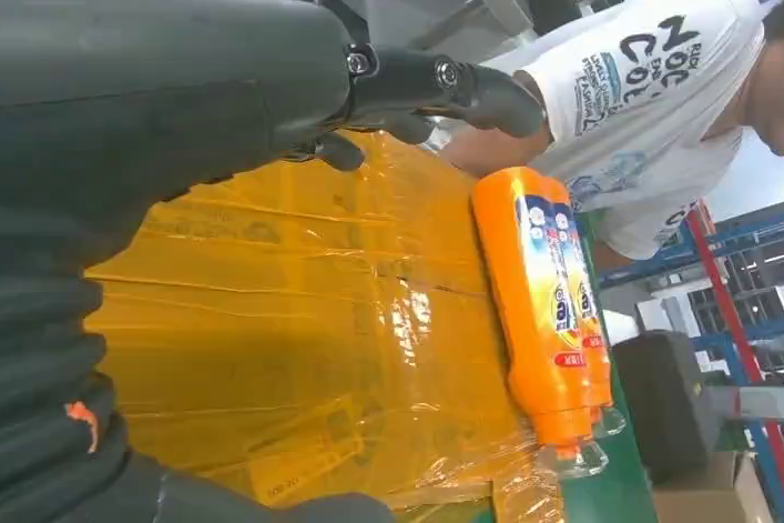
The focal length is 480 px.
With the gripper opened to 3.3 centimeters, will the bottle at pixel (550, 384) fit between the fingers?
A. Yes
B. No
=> B.
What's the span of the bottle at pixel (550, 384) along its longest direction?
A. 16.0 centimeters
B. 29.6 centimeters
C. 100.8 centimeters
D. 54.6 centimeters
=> B.
